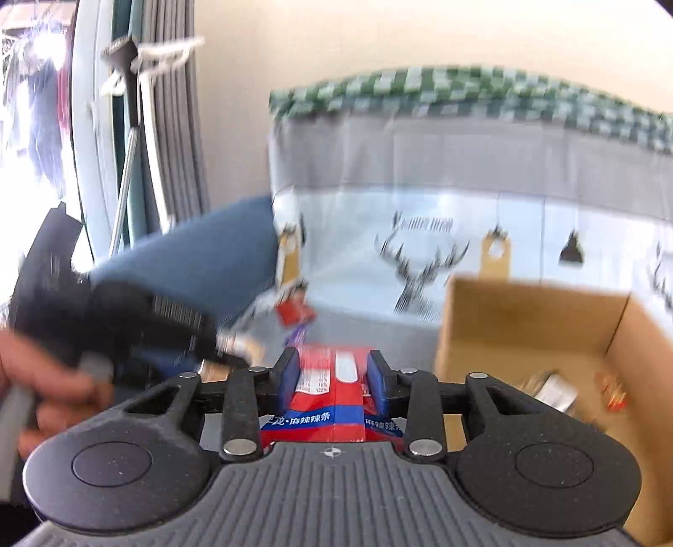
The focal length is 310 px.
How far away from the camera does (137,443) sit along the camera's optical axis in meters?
0.051

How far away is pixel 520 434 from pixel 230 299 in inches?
18.85

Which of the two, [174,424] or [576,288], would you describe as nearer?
[174,424]

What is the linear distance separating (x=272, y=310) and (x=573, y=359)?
1.657 feet

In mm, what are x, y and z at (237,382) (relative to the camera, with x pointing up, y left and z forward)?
(-29, 28, 85)

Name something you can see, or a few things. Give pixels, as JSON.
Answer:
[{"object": "red snack packet", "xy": [332, 396]}]

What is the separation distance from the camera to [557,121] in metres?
0.464

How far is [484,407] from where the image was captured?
0.070m

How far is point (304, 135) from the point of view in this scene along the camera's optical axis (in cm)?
64.5

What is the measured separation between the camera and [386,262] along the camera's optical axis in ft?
2.033

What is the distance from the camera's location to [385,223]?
633 millimetres

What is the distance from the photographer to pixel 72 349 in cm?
13.2

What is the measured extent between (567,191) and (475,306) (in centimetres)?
37.3

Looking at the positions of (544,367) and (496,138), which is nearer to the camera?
(544,367)

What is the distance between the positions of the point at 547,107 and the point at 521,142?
0.108 meters

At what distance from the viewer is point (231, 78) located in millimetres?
827

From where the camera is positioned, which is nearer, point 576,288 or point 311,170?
point 576,288

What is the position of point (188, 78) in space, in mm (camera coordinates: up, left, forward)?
(686, 489, 808)
